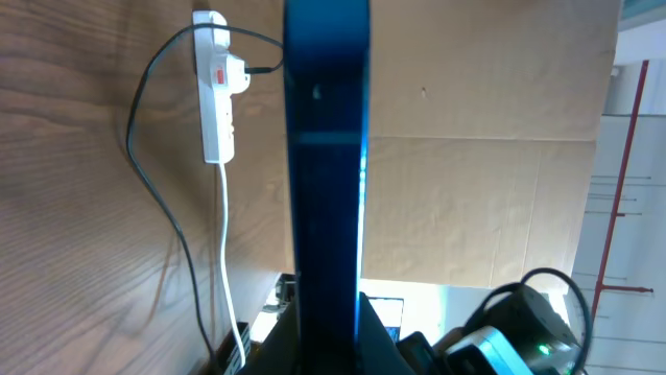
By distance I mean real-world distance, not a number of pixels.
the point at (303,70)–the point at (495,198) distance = 93.6 cm
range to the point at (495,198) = 88.0 cm
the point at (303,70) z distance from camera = 4.8 cm
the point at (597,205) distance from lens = 296.2 cm
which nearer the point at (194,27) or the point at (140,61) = the point at (140,61)
